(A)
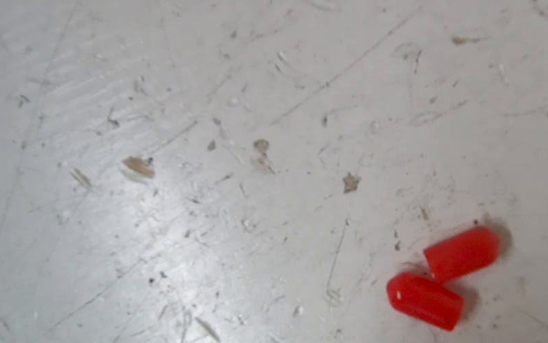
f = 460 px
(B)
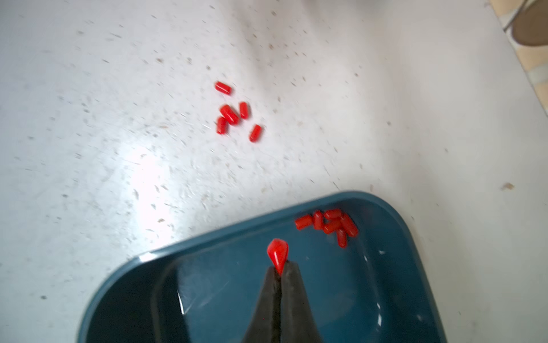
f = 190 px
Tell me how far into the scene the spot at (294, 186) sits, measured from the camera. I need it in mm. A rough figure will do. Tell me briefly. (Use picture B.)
The scene depth at the spot at (294, 186) is 219 mm.

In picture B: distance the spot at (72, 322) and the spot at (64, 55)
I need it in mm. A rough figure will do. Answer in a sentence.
The distance from the spot at (72, 322) to the spot at (64, 55) is 256 mm.

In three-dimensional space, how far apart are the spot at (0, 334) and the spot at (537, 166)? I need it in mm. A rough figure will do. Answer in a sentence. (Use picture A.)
The distance of the spot at (0, 334) from the spot at (537, 166) is about 146 mm.

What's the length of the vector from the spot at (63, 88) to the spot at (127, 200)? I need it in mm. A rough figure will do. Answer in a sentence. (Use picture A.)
From the spot at (63, 88) to the spot at (127, 200) it is 30 mm.

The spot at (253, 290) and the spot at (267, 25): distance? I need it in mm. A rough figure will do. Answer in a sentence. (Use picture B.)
Measured in 3D, the distance from the spot at (253, 290) to the spot at (267, 25) is 290 mm.

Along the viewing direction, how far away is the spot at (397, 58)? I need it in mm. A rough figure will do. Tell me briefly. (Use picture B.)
The spot at (397, 58) is at a depth of 260 mm.

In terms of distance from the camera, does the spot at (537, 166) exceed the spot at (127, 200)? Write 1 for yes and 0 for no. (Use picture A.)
0

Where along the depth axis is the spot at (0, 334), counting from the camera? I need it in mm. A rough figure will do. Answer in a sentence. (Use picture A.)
Seen from the camera, the spot at (0, 334) lies at a depth of 136 mm.

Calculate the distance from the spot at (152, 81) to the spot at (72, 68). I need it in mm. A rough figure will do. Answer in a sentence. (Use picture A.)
The Euclidean distance from the spot at (152, 81) to the spot at (72, 68) measures 21 mm.

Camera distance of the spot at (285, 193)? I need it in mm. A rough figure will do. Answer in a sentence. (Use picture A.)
The camera sees the spot at (285, 193) at a depth of 118 mm.

